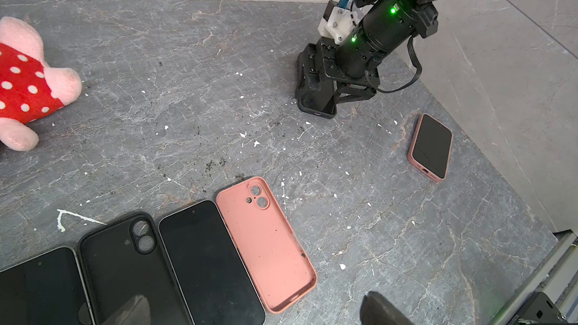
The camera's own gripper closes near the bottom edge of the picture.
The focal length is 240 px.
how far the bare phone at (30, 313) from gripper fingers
approx. 24.4 cm
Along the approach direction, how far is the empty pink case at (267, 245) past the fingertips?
approx. 17.3 cm
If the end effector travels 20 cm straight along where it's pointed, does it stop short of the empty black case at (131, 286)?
nope
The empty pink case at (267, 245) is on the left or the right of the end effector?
right
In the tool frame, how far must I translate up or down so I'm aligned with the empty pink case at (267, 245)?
12.3 cm down
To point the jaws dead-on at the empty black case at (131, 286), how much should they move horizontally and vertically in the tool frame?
12.7 cm to the left; 11.8 cm down
